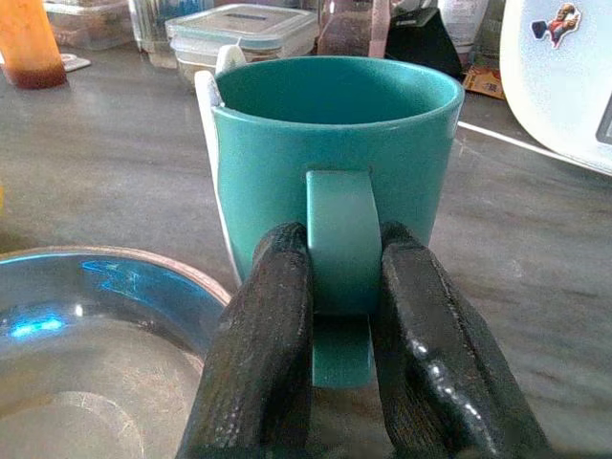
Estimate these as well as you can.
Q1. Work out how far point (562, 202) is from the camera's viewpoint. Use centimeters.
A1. 25.1 cm

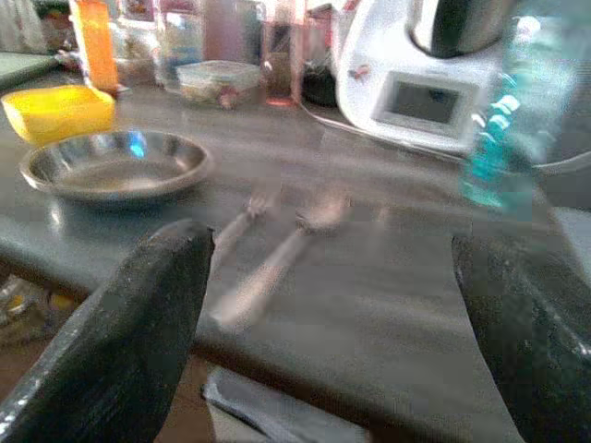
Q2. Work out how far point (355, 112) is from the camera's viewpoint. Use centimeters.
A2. 55.3 cm

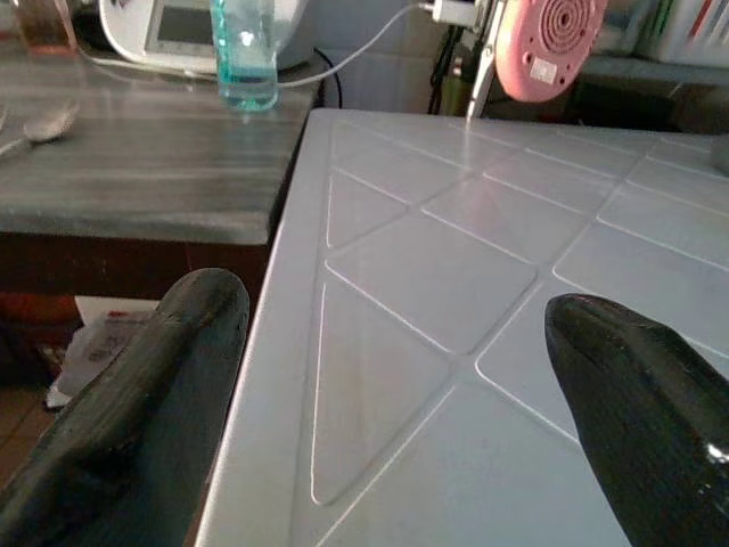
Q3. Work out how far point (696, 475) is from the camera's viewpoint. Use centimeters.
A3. 6.0 cm

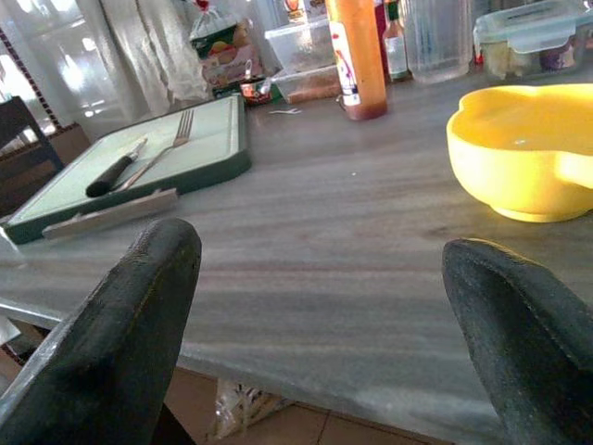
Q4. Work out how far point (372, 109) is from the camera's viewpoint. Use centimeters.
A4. 44.9 cm

